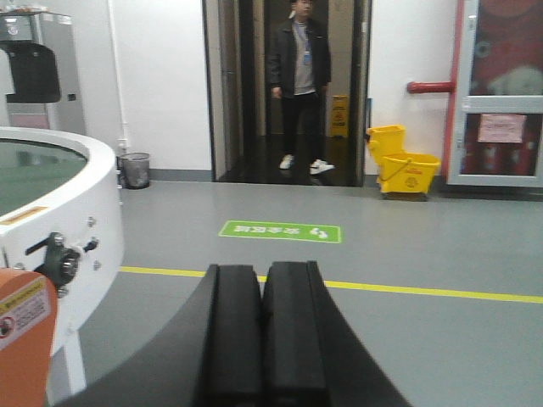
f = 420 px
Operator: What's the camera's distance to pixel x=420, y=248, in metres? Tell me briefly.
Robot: The estimated depth of pixel x=420, y=248 from the camera is 2.403 metres.
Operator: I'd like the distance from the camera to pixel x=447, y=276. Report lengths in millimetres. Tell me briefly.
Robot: Relative to the camera, pixel x=447, y=276 sits at a depth of 2089 millimetres.
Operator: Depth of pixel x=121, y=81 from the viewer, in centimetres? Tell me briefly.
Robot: Pixel x=121, y=81 appears at a camera distance of 357.8 centimetres.
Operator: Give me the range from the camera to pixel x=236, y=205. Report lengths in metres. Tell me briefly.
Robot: Pixel x=236, y=205 appears at a camera distance of 3.154 metres.
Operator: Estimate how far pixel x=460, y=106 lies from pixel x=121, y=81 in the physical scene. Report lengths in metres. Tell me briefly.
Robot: The distance separating pixel x=121, y=81 and pixel x=460, y=106 is roughly 2.694 metres.
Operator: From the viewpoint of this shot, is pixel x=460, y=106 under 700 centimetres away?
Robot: yep
